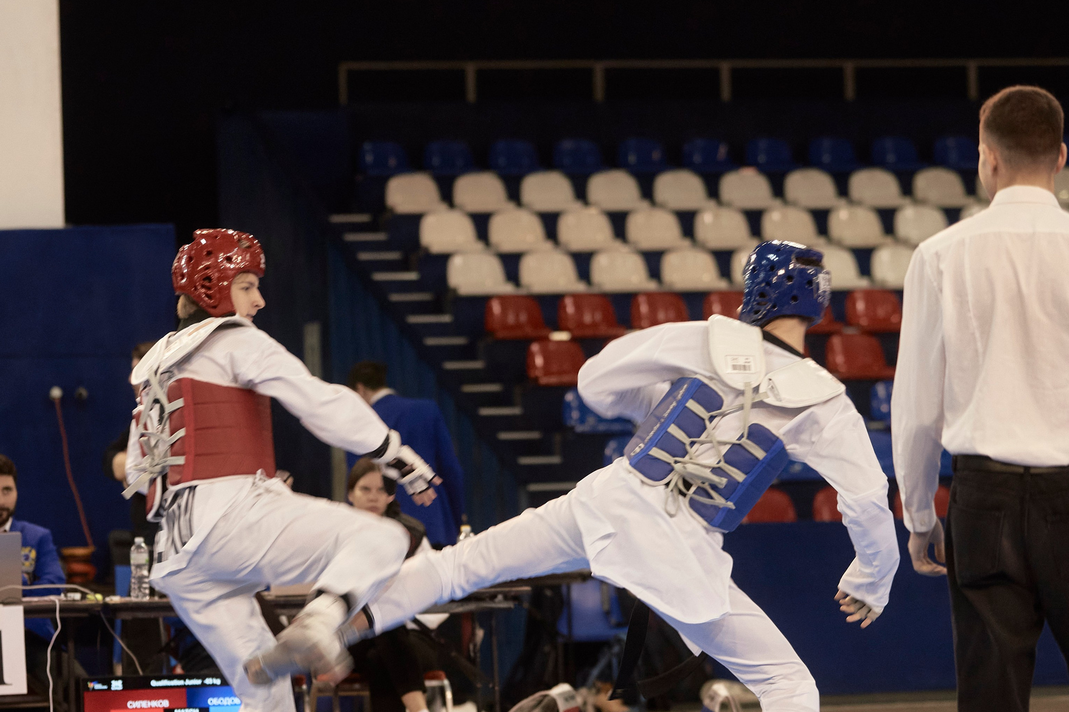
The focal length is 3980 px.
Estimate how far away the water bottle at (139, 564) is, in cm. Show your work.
Endpoints: (140, 536), (139, 599)
Physical size ≈ 22.6 cm
Size in pixels = √((140 − 139)² + (599 − 536)²) = 63 px
Depth = focal length × physical size ÷ size in pixels = 3980 × 22.6 ÷ 63 = 1427.7 cm
